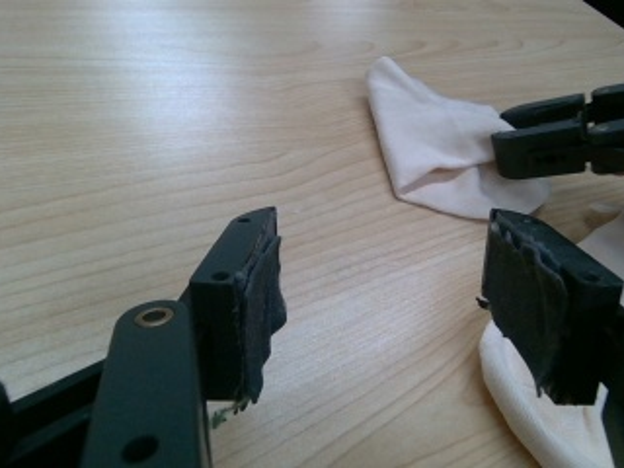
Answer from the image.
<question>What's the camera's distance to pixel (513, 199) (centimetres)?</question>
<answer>21.4 centimetres</answer>
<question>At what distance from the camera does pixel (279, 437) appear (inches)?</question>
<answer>4.9 inches</answer>
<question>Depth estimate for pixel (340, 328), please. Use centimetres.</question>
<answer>15.1 centimetres</answer>
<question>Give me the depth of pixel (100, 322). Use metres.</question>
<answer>0.135 metres</answer>
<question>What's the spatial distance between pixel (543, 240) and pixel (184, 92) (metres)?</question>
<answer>0.186 metres</answer>
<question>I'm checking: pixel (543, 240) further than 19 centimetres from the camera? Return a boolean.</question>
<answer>false</answer>
